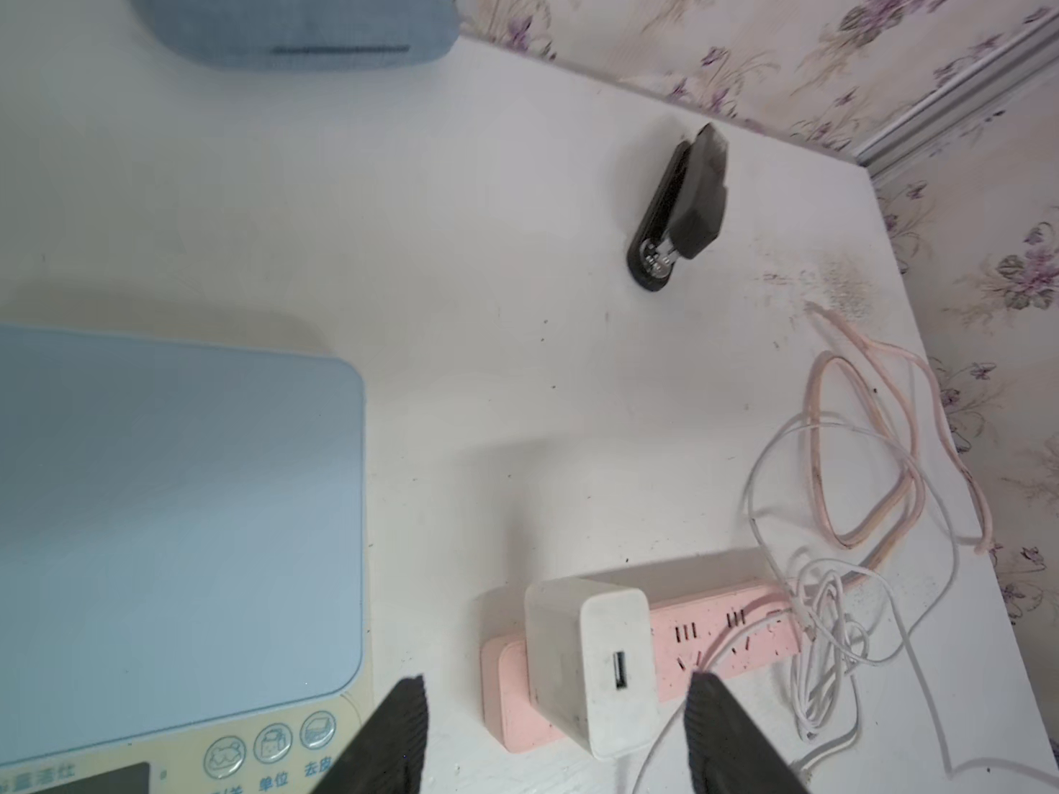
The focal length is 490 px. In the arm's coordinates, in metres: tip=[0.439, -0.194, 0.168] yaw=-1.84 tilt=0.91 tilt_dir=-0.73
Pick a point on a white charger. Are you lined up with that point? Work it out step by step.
White charger: at (591, 658)
Where the gripper would land if lowered vertically: (396, 640)
Gap right in the picture ≈ 0.053 m
Gap up in the picture ≈ -0.002 m
Picture right, in the arm's axes = (cos(yaw), sin(yaw)) = (cos(-1.84), sin(-1.84)) = (-0.266, -0.964)
Picture up, in the arm's axes = (-sin(yaw), cos(yaw)) = (0.964, -0.266)
Move = gap right × picture right + gap up × picture up = 0.053 × (-0.266, -0.964) + (-0.002) × (0.964, -0.266) = (-0.016, -0.051) m
Target = tip + move = (0.439, -0.194) + (-0.016, -0.051) = (0.423, -0.245) m
Distance to move = √((-0.016)² + (-0.051)²) = 0.053 m
Lined up (within 0.02 m)? 0.053 ≥ 0.02, so no
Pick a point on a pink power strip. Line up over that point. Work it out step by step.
Pink power strip: at (692, 622)
Where the gripper would land if lowered vertically: (396, 640)
Gap right in the picture ≈ 0.160 m
Gap up in the picture ≈ 0.005 m
Picture right, in the arm's axes = (cos(yaw), sin(yaw)) = (cos(-1.84), sin(-1.84)) = (-0.266, -0.964)
Picture up, in the arm's axes = (-sin(yaw), cos(yaw)) = (0.964, -0.266)
Move = gap right × picture right + gap up × picture up = 0.160 × (-0.266, -0.964) + 0.005 × (0.964, -0.266) = (-0.038, -0.156) m
Target = tip + move = (0.439, -0.194) + (-0.038, -0.156) = (0.401, -0.350) m
Distance to move = √((-0.038)² + (-0.156)²) = 0.161 m
Lined up before moving (within 0.02 m)? 0.161 ≥ 0.02, so no
